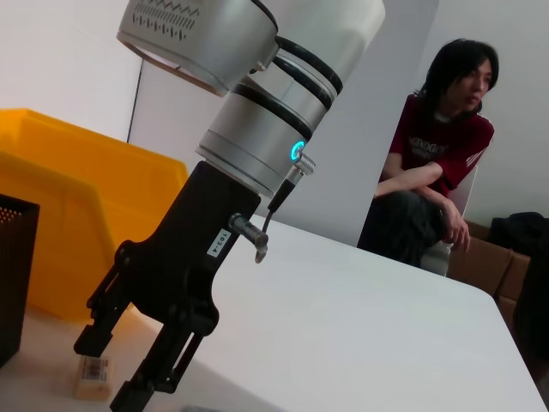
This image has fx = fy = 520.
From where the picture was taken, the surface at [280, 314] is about 52.0 cm away.
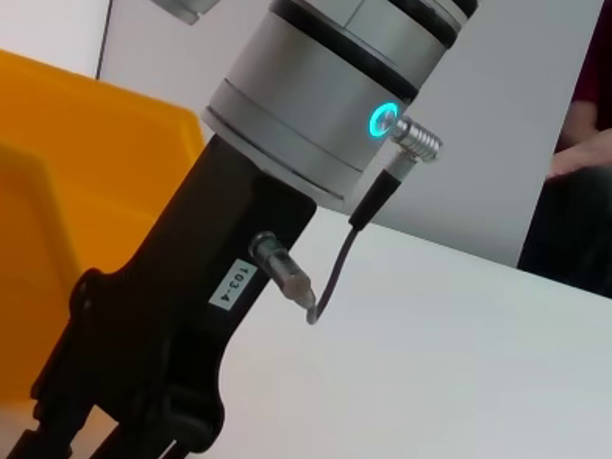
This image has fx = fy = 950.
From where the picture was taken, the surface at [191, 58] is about 84.0 cm away.
